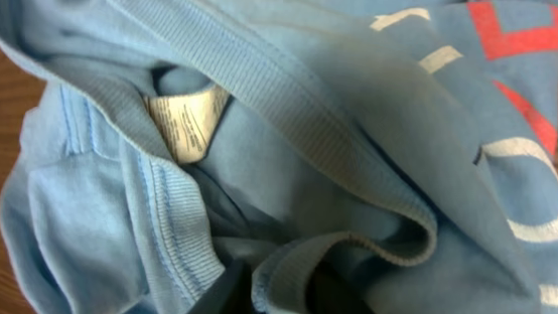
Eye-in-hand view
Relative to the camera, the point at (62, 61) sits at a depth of 12.1 centimetres.
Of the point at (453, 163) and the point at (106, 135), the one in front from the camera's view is the point at (453, 163).
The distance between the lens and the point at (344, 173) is 10.2 centimetres.
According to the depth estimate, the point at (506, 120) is 9.9 centimetres from the camera.
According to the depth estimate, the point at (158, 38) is 11.3 centimetres from the camera.
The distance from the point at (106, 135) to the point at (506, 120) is 13.7 centimetres.
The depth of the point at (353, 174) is 10.1 centimetres.
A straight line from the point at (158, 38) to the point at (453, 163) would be 10.3 centimetres long.
